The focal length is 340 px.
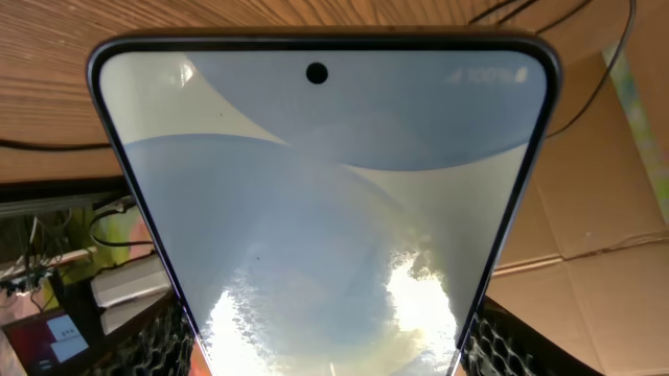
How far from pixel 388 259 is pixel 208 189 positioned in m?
0.042

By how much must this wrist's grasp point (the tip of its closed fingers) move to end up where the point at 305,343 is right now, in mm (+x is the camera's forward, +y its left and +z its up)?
(0, 7, -10)

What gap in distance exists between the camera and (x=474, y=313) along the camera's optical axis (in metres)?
0.087

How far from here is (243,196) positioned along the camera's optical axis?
0.069 m

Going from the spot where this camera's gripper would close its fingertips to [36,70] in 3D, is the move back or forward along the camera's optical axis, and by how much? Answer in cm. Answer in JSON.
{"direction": "forward", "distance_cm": 8.4}

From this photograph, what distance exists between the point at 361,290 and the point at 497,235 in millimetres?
34

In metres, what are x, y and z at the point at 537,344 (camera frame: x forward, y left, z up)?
(0.065, -0.039, -0.030)

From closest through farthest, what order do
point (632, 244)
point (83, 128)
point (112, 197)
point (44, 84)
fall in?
point (44, 84) < point (83, 128) < point (112, 197) < point (632, 244)

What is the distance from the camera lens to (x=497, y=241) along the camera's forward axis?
74 mm

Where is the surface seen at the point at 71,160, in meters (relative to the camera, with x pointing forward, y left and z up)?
(0.323, 0.253, 0.027)

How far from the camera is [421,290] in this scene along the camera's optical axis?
82mm

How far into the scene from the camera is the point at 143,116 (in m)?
0.060

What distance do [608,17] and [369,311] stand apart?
1.997 ft

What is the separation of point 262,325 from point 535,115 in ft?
0.265

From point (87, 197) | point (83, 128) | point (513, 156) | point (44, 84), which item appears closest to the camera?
point (513, 156)

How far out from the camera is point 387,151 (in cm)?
6.3

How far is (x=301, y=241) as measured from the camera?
75mm

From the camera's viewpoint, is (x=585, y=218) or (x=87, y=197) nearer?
(x=87, y=197)

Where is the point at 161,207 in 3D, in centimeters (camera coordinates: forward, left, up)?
(7.1, 3.6, -0.4)

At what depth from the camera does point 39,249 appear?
123.6cm

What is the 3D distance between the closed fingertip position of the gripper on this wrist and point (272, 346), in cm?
2.0

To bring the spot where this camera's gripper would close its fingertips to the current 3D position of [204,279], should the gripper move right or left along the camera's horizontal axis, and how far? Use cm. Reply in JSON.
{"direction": "left", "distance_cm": 3.1}

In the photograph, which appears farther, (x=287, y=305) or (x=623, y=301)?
(x=623, y=301)

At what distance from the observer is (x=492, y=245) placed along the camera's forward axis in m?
0.075

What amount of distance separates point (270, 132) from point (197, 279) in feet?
0.146

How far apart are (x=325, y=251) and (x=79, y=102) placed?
0.779 ft
